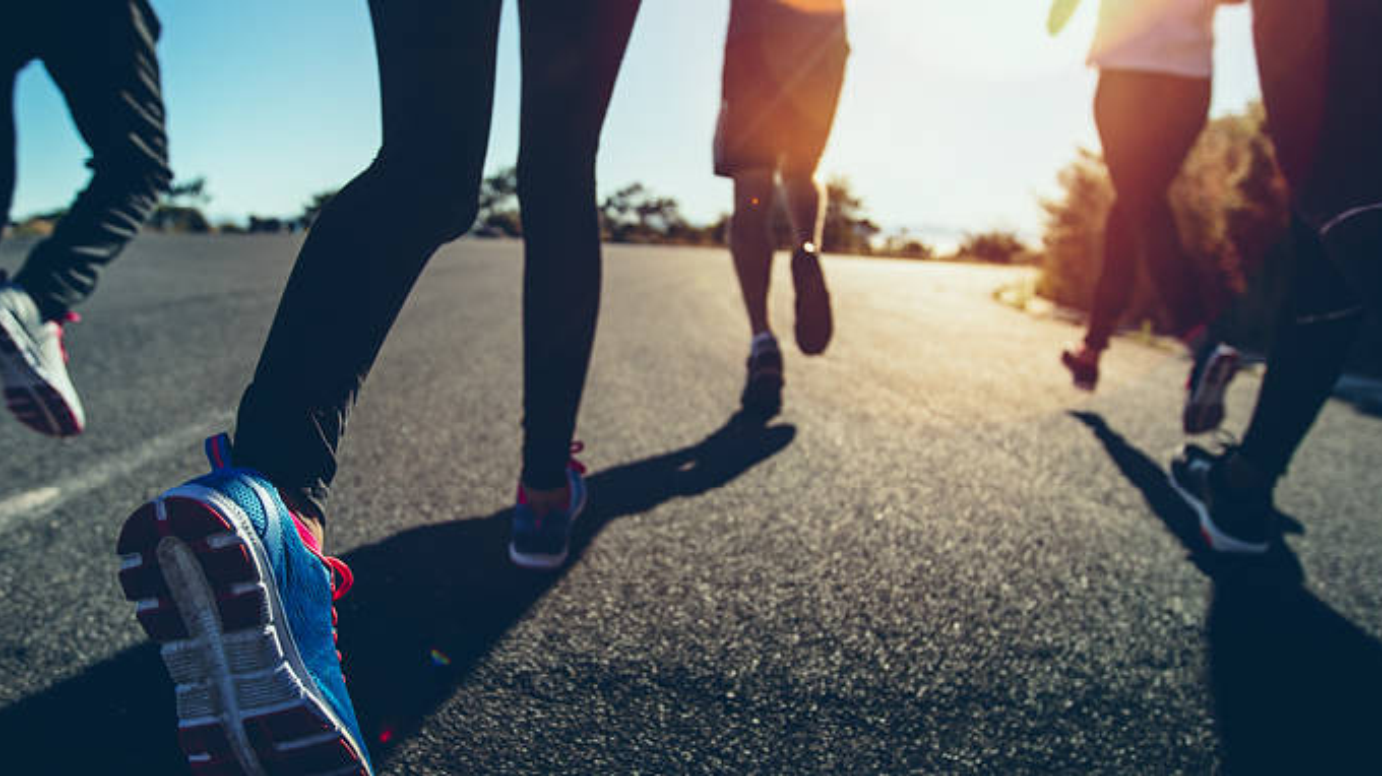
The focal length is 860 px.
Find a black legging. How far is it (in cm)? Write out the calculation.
Location: (1143, 196)
Edges: (1108, 344), (1151, 74)
Size in pixels = √((1151 - 1108)² + (344 - 74)²) = 273 px
True size ≈ 61.5 cm
Depth = focal length × true size / size in pixels = 860 × 61.5 / 273 = 193.7 cm
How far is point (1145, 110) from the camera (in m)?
1.839
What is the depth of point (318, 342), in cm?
77.2
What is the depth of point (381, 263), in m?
0.793
